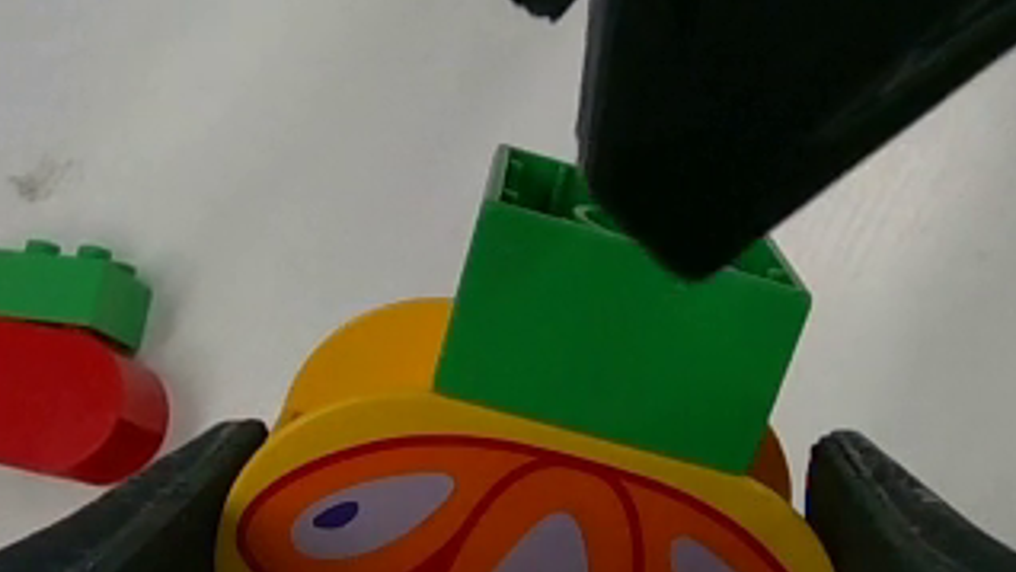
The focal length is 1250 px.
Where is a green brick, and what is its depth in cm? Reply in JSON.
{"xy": [576, 330], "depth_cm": 11.3}
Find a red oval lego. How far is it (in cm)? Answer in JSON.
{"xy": [23, 394], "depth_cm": 33.5}
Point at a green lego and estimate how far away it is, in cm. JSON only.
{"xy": [87, 289], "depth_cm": 34.3}
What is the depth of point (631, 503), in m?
0.115
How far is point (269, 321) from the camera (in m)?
0.367
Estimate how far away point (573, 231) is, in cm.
11.1
